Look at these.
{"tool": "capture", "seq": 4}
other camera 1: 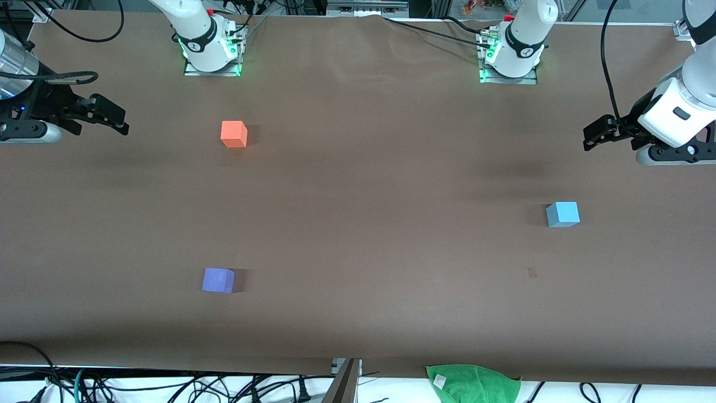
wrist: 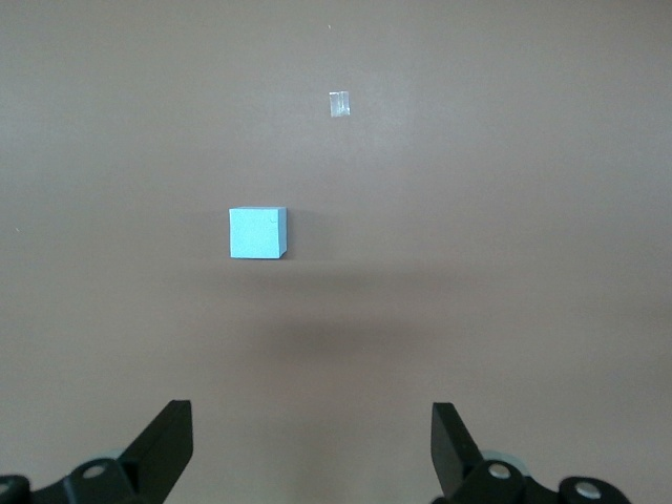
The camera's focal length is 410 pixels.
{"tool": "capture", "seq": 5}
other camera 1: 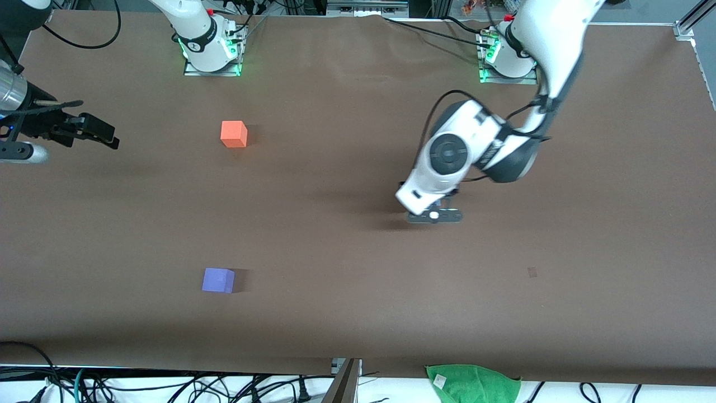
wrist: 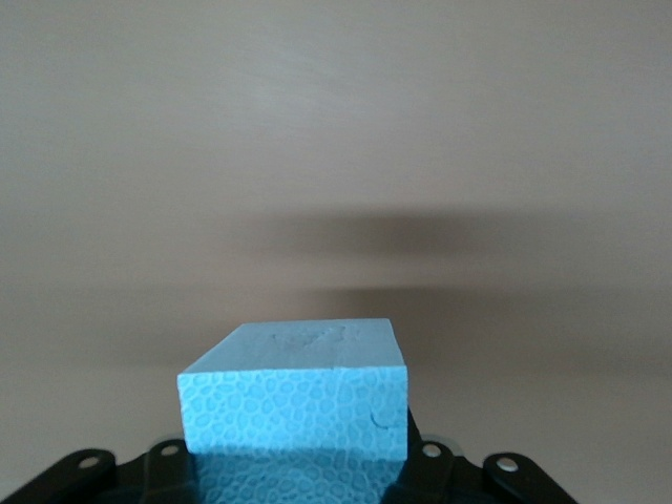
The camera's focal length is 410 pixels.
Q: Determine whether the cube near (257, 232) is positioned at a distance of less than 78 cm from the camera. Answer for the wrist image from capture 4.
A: Yes.
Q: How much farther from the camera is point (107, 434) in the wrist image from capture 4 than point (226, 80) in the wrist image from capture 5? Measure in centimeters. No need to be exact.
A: 37 cm.
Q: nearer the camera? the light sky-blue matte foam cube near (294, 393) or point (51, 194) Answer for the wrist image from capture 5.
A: The light sky-blue matte foam cube near (294, 393).
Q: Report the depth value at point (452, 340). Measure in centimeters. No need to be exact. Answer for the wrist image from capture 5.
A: 29 cm.
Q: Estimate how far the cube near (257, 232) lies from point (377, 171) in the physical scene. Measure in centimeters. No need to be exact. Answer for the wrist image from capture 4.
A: 17 cm.
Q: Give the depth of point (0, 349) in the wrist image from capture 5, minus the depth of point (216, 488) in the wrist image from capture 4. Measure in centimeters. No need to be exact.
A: -33 cm.
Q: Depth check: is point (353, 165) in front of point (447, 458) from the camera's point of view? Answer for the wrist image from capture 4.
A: No.
